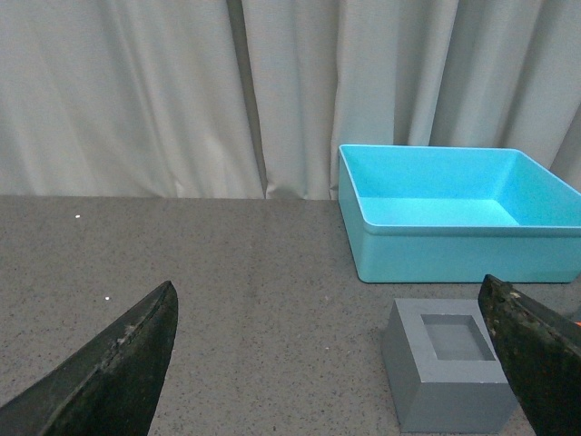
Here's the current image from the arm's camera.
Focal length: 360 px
The distance between the lens and pixel [497, 172] is 65.2 cm.
The depth of pixel [194, 124] is 59.3 cm.
From the viewpoint, pixel [146, 186] is farther than pixel [542, 302] by approximately 16.7 cm.
A string stretched from pixel [88, 53] to pixel [110, 376] would measure 57.6 cm.
